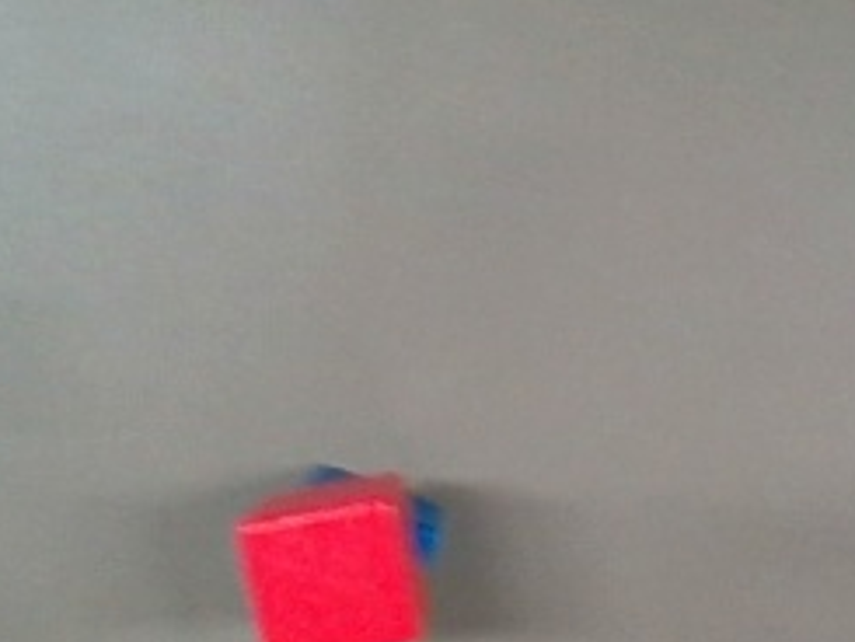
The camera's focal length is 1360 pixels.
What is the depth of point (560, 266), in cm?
51.6
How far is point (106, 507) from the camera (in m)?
0.512
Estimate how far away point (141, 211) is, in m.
0.499
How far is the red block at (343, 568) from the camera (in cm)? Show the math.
Real size ≈ 5.3 cm
Edges: (248, 586), (413, 556)
Apparent size = √((413 - 248)² + (586 - 556)²) = 168 px
Distance from the camera = focal length · real size / apparent size = 1360 · 5.3 / 168 = 42.9 cm
